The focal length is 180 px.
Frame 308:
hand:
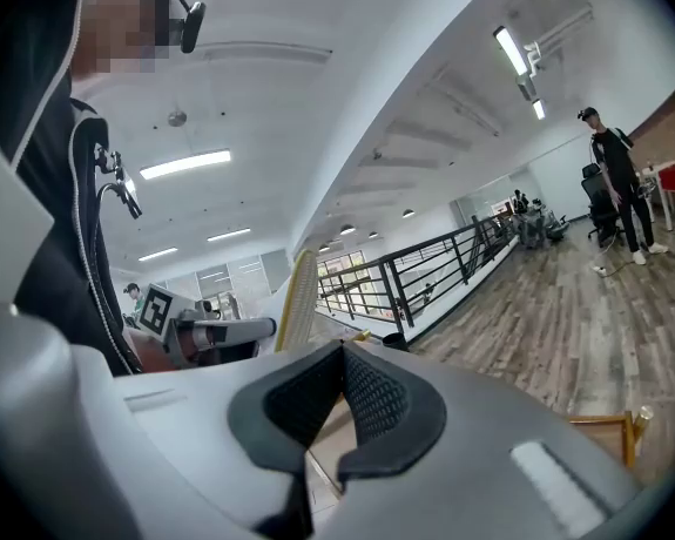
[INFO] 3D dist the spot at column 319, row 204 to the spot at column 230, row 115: 199 centimetres
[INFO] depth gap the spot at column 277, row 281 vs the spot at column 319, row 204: 298 centimetres
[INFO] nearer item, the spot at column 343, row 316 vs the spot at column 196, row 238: the spot at column 343, row 316
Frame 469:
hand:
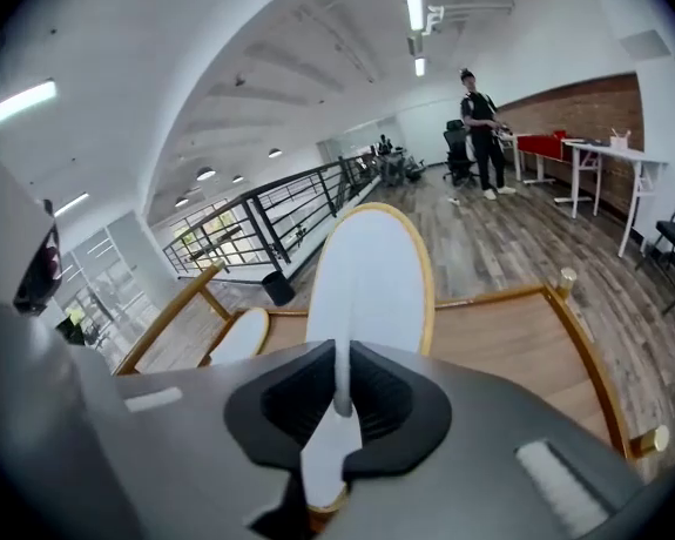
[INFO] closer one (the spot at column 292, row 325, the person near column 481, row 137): the spot at column 292, row 325
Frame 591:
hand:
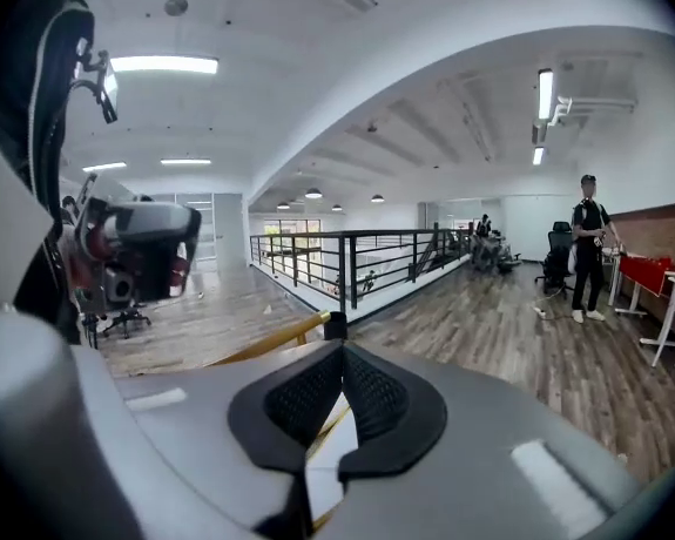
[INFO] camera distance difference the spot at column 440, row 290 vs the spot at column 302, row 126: 64 centimetres
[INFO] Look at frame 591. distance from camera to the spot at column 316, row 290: 252 centimetres
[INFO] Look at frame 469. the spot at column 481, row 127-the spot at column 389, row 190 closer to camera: the spot at column 481, row 127
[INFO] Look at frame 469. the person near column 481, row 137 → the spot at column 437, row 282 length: 206 centimetres
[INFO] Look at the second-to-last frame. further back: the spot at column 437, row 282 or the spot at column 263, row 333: the spot at column 437, row 282
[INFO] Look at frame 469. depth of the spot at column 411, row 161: 385 centimetres
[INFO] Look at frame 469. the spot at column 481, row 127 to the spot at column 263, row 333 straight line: 285 centimetres
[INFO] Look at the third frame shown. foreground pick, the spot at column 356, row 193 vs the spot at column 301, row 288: the spot at column 301, row 288
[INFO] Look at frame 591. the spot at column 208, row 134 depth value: 305 centimetres
